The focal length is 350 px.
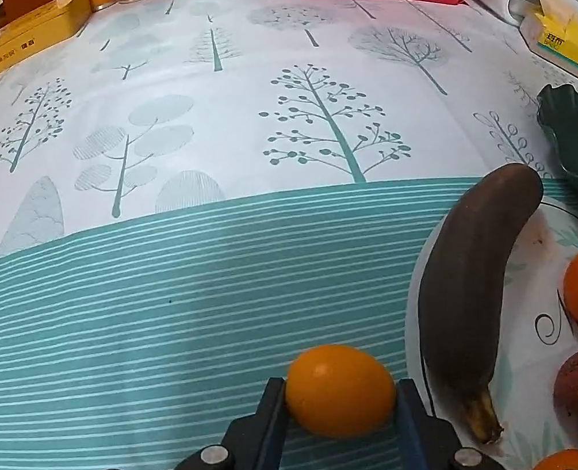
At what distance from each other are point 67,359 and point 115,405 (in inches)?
1.31

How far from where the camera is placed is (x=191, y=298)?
5.65 inches

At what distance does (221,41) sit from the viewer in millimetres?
278

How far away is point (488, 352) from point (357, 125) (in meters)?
0.15

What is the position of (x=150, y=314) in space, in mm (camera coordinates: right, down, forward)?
(-59, 31, 139)

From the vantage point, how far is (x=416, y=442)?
0.07 meters

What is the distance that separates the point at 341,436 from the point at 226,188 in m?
0.13

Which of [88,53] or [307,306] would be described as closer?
[307,306]

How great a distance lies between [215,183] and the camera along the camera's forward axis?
179mm

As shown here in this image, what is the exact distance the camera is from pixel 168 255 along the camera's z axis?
6.11 inches

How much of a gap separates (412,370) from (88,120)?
0.845ft

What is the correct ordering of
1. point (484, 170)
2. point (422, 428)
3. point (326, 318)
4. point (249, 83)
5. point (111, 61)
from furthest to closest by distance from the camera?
point (111, 61) → point (249, 83) → point (484, 170) → point (326, 318) → point (422, 428)

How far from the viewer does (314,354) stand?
4.16 inches

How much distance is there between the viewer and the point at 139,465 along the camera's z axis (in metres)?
0.10

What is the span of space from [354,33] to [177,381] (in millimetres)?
318

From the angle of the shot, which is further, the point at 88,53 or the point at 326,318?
the point at 88,53

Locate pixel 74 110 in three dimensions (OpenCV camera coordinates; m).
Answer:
(-0.169, -0.105, 0.229)

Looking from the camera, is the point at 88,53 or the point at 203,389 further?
the point at 88,53

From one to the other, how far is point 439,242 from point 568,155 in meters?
0.18

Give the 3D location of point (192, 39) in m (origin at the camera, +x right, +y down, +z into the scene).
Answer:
(-0.092, -0.182, 0.283)

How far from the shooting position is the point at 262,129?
0.668 feet

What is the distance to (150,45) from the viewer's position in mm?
282

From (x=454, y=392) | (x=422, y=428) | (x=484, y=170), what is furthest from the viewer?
(x=484, y=170)
